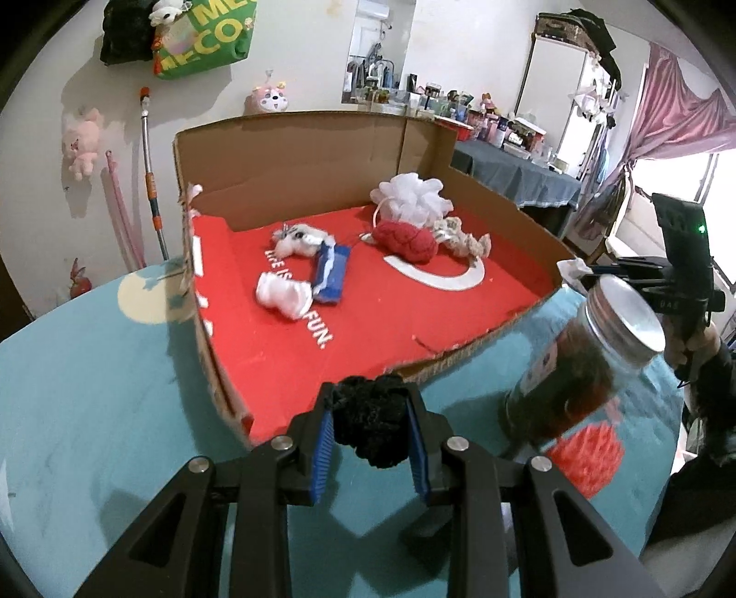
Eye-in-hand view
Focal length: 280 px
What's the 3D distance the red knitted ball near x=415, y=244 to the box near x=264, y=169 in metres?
0.188 m

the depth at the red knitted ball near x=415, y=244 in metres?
0.289 m

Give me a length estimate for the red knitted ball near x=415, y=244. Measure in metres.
0.075 m

